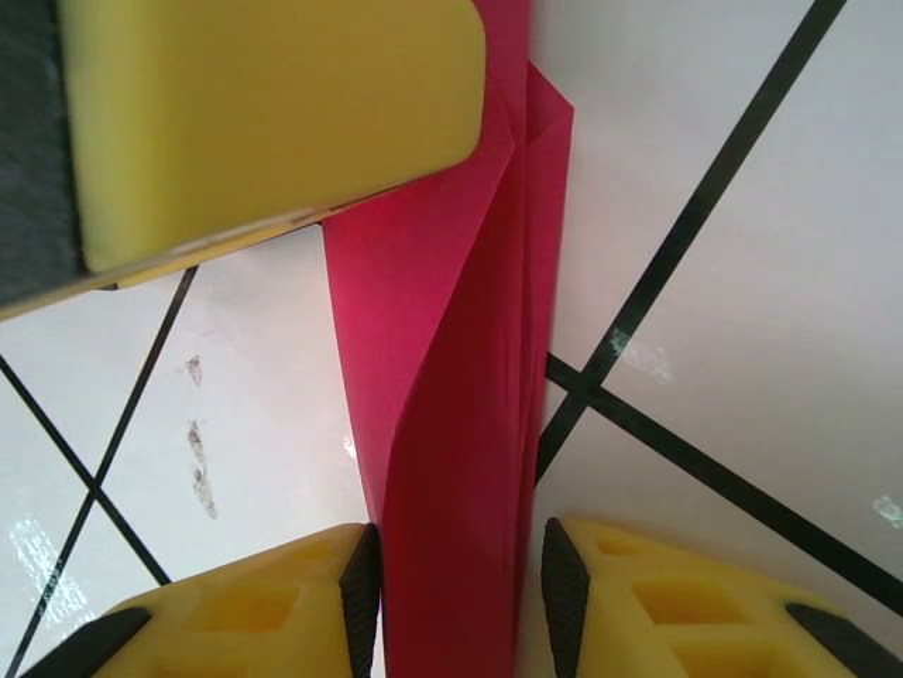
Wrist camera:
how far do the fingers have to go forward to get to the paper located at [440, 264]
Something like 31 mm.
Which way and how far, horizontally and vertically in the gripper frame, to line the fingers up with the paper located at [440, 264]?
The gripper should go 4 mm left and 40 mm up.
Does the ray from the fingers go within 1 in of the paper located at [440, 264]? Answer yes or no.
no
